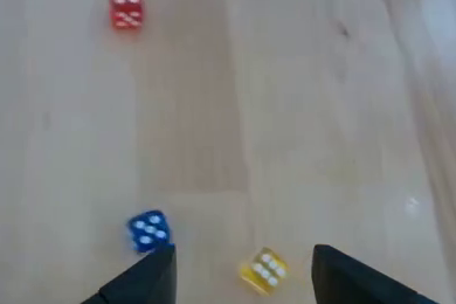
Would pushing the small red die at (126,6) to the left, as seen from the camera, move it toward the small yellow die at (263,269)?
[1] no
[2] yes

1

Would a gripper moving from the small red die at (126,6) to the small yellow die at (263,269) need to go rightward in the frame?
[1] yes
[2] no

1

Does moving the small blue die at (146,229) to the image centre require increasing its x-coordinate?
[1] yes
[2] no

1

